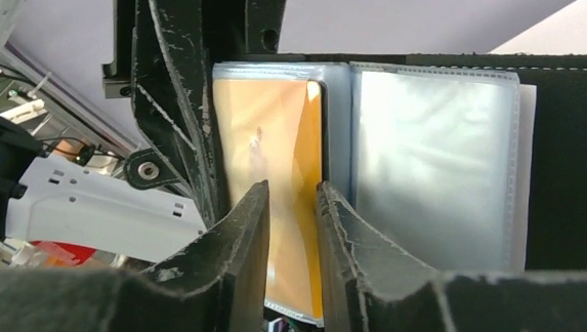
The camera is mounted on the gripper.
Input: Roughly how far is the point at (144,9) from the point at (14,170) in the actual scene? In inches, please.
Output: 10.1 inches
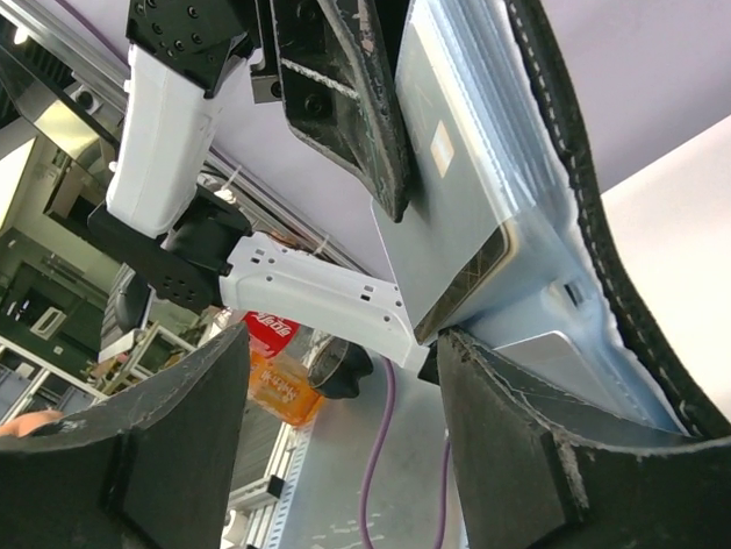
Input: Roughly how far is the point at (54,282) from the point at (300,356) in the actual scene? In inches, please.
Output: 173.9 inches
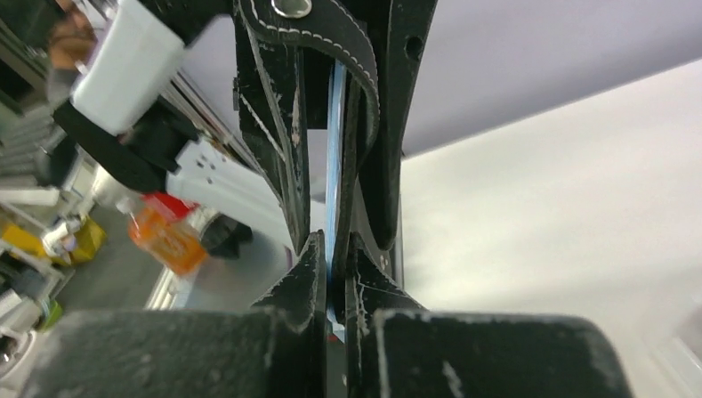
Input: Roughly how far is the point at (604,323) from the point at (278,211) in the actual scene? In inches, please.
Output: 14.6 inches
